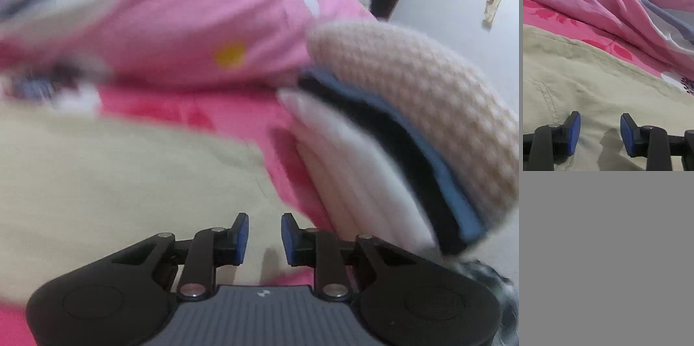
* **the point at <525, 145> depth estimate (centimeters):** 9.2
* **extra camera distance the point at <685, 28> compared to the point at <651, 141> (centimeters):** 33.0
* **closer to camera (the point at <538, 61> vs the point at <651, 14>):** point at <538, 61>
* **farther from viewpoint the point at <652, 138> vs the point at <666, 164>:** point at <652, 138>
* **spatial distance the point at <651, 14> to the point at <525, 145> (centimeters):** 40.8
